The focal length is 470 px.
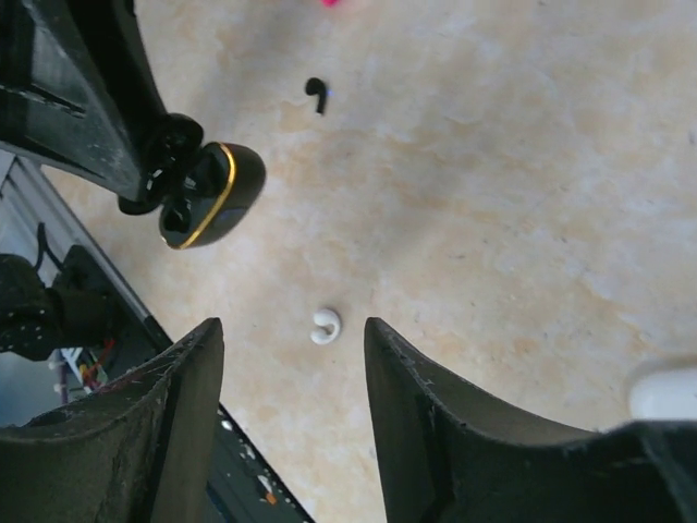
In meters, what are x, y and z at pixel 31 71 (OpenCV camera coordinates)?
(-0.122, -0.073, 0.170)

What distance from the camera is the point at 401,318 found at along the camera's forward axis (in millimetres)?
350

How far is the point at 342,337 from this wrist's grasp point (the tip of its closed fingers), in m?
0.225

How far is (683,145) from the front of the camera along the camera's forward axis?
0.285 meters

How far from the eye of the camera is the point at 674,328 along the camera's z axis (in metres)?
0.278

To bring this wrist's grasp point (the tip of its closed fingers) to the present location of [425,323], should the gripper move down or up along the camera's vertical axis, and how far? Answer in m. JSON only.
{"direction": "down", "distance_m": 0.022}

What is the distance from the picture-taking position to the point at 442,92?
35.1 centimetres

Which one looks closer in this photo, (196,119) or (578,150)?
(578,150)

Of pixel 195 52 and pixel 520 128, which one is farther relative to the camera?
pixel 195 52

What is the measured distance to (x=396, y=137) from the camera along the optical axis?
1.195 feet

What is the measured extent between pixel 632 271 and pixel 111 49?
0.981ft

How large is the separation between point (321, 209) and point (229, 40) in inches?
8.23

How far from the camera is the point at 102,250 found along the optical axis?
0.518 meters

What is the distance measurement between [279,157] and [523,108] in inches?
7.82

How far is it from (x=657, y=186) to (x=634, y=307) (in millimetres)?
71

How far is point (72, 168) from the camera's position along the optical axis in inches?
6.98

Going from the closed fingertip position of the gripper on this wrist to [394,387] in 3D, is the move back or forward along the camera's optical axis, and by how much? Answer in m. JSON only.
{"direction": "back", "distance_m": 0.044}

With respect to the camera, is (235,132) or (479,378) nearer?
(479,378)

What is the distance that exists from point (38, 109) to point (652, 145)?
32.2 centimetres

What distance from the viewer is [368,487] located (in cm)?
34.9

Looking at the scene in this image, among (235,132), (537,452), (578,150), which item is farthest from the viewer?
(235,132)

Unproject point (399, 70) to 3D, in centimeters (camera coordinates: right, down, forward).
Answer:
(3.8, -14.8, 36.9)

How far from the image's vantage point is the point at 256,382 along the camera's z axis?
40.2cm

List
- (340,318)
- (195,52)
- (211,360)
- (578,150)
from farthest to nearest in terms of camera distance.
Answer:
(195,52), (340,318), (578,150), (211,360)

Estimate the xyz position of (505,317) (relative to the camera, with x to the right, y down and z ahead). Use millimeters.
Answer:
(102, 37, 318)

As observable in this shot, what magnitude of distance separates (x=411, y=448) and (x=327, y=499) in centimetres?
31.3

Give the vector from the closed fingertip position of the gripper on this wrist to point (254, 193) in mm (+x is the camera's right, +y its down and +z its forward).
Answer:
(-22, -50, 48)
